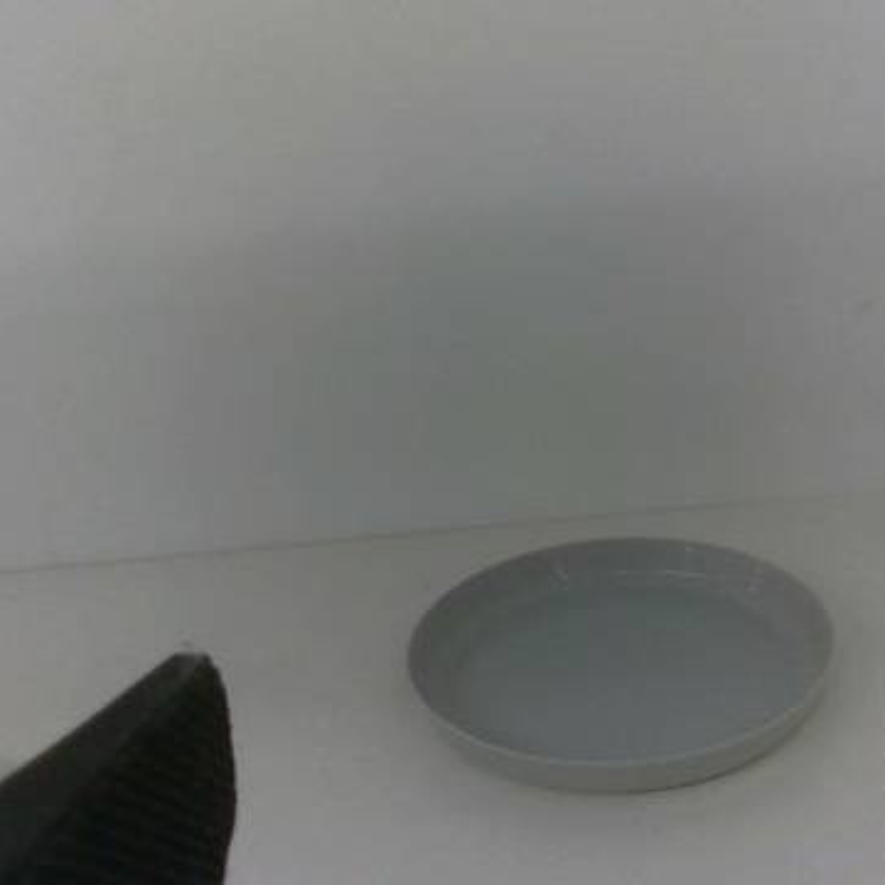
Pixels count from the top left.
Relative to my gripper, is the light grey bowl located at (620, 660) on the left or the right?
right
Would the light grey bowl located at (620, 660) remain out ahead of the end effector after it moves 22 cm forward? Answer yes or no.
yes
